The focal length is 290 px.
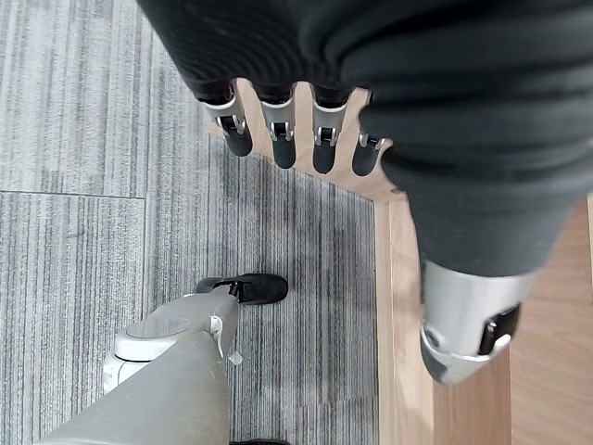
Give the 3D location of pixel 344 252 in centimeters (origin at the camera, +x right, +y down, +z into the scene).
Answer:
(9.8, 3.2, 68.0)

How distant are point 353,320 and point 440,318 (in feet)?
2.030

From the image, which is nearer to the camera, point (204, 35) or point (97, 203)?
point (204, 35)

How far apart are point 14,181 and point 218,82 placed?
62.5cm

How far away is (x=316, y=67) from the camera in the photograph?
71mm

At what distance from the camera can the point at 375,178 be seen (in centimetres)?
55.4

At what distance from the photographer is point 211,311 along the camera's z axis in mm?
362

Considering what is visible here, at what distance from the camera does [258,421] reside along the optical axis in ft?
1.974

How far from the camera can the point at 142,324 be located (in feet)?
0.998

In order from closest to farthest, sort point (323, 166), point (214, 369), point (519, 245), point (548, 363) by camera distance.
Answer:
1. point (519, 245)
2. point (323, 166)
3. point (214, 369)
4. point (548, 363)

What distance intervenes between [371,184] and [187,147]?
1.247 feet

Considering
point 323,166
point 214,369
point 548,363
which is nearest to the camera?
point 323,166

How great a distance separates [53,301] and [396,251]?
0.667 m

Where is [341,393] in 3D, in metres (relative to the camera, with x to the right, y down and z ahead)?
(0.088, 0.350, 0.659)

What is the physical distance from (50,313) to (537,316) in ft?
3.184

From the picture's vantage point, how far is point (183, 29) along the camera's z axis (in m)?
0.067

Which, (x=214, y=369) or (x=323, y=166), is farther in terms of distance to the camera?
(x=214, y=369)

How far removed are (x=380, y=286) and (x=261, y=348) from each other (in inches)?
11.97

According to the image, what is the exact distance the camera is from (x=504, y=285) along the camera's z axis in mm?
70

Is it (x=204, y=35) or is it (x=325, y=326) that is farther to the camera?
(x=325, y=326)

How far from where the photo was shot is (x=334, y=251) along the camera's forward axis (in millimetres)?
673

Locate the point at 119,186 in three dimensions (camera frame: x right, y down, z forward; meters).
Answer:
(-0.345, -0.099, 0.552)

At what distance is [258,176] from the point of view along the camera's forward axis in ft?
2.062
